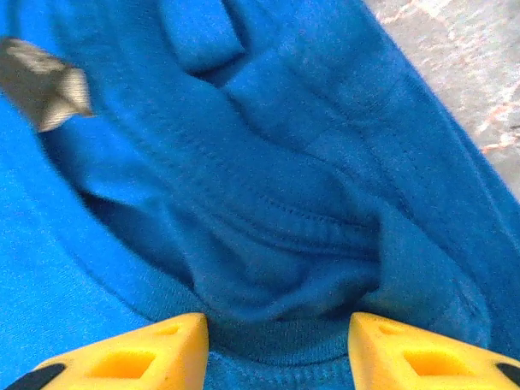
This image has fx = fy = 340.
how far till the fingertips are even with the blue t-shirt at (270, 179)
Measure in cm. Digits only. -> 1.1
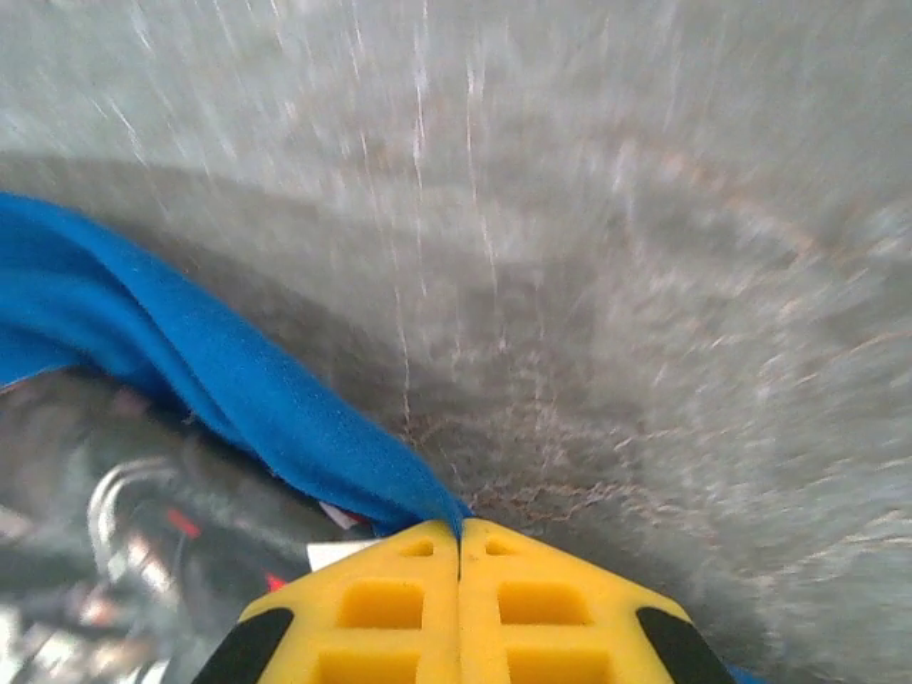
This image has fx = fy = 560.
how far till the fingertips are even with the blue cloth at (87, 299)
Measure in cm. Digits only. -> 4.3
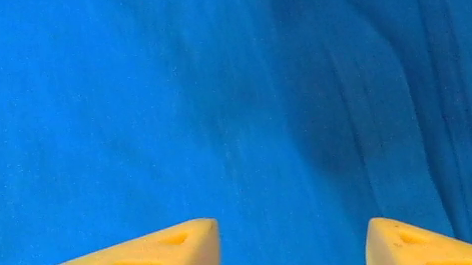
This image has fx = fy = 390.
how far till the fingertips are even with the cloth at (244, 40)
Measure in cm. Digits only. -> 5.3
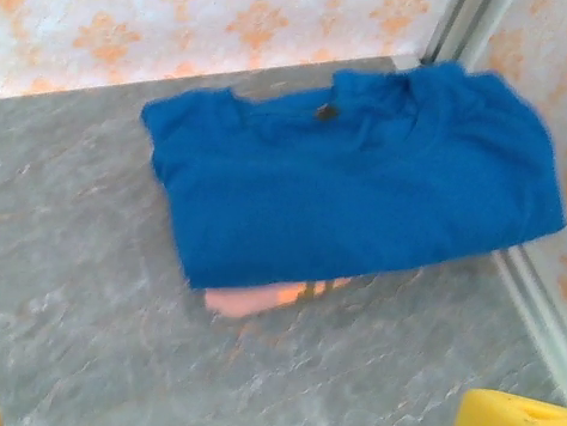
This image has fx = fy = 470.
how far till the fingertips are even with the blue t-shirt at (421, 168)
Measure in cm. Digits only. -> 22.5
